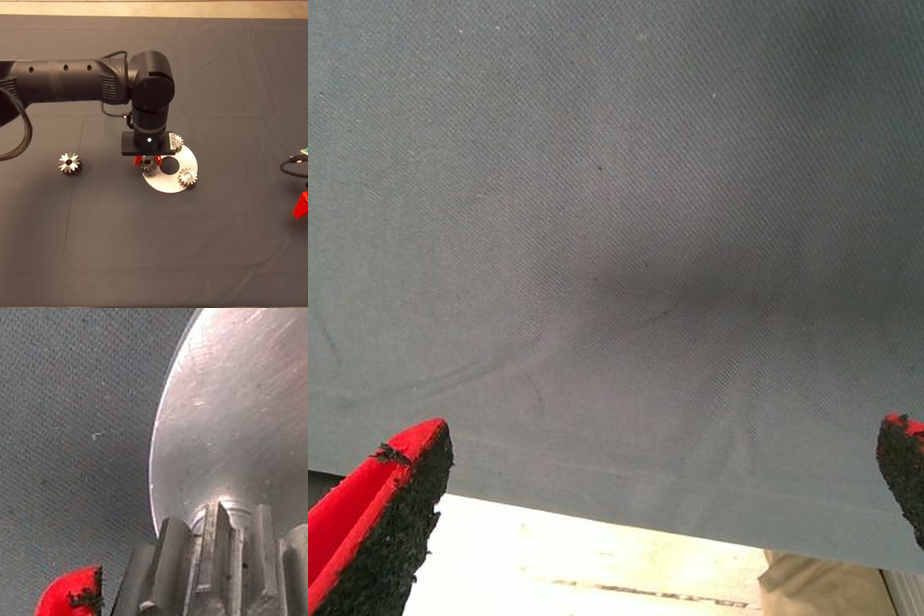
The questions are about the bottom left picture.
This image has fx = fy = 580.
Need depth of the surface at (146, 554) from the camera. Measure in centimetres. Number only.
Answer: 9.3
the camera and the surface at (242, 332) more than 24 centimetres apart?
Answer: No.
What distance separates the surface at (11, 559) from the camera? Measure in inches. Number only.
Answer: 5.6
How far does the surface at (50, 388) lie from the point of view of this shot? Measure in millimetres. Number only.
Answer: 118
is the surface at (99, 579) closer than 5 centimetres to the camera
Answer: No.
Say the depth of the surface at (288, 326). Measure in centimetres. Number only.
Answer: 9.9
